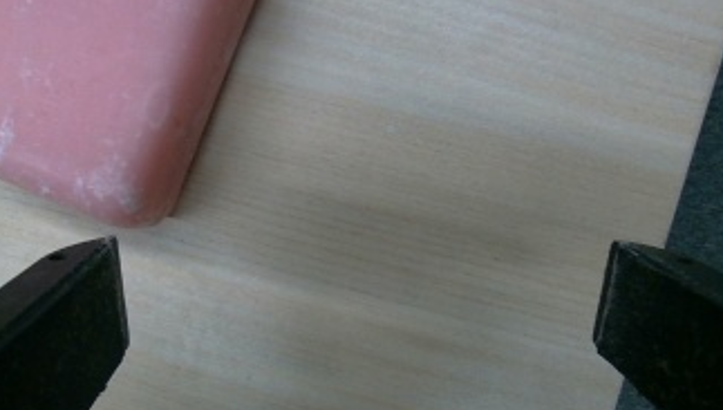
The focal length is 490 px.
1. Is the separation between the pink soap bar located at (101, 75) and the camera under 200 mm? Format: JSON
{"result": true}
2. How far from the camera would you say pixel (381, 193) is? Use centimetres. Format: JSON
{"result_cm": 13.2}
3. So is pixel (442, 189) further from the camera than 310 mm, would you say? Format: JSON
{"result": false}
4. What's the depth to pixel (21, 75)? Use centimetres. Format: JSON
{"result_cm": 10.1}
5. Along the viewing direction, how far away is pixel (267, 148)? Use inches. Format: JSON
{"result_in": 5.2}
